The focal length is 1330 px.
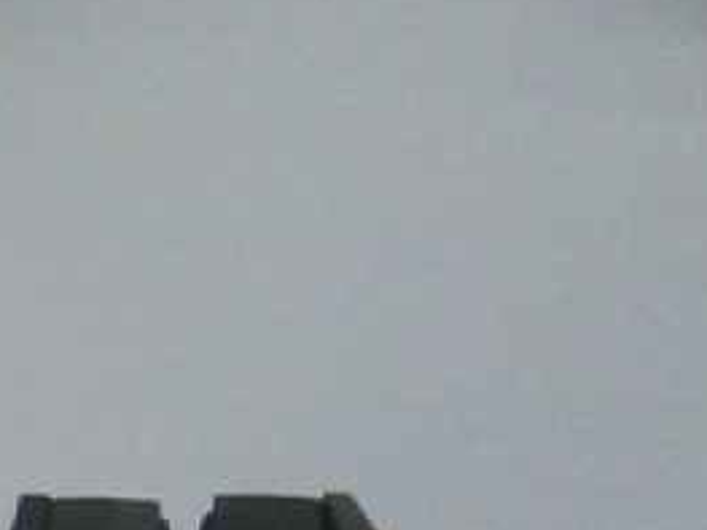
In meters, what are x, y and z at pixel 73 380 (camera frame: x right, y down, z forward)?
(-0.310, 0.130, 1.463)

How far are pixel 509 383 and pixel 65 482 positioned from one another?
501 mm

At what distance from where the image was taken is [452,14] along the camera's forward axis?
223.6cm

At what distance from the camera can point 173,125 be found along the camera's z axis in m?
1.917

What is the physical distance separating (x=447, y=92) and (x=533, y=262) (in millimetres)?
424

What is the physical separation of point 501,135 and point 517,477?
0.672m

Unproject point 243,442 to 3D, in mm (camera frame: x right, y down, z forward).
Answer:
(-115, 187, 1404)

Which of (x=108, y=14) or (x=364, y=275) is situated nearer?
(x=364, y=275)

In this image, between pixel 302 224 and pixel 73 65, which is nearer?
pixel 302 224

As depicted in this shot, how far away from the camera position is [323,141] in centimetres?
190.2

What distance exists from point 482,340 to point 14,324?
1.782ft

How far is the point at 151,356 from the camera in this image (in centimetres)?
150.5

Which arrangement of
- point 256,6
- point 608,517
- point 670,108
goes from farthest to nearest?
point 256,6
point 670,108
point 608,517

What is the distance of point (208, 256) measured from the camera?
5.468ft

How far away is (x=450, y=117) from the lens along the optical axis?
1.965 meters

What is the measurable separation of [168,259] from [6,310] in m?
0.216

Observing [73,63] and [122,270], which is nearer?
[122,270]

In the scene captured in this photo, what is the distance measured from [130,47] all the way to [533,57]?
2.074ft

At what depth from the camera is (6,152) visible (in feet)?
6.029

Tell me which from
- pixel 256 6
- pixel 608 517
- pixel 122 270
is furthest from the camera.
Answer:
pixel 256 6

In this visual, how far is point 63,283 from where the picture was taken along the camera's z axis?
1.605 meters

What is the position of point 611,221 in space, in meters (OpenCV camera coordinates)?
(0.327, -0.056, 1.771)

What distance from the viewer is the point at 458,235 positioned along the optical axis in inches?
68.16
